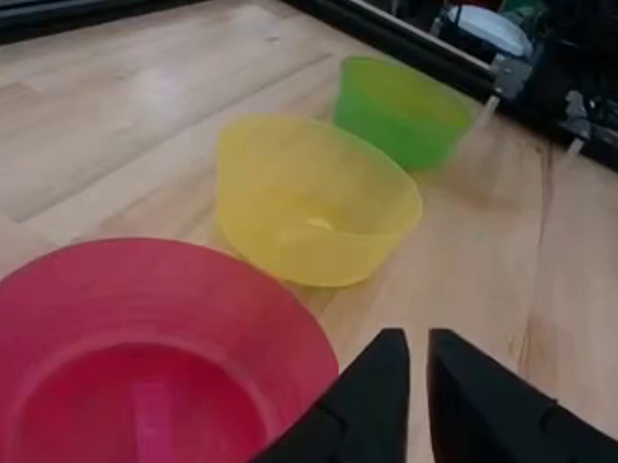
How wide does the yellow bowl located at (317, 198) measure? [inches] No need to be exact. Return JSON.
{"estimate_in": 4}

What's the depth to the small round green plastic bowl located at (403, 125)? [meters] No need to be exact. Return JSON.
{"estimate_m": 0.46}

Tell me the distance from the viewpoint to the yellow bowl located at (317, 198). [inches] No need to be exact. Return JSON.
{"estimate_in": 15}

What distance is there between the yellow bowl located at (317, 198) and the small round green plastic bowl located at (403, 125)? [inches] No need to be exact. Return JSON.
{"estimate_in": 5}

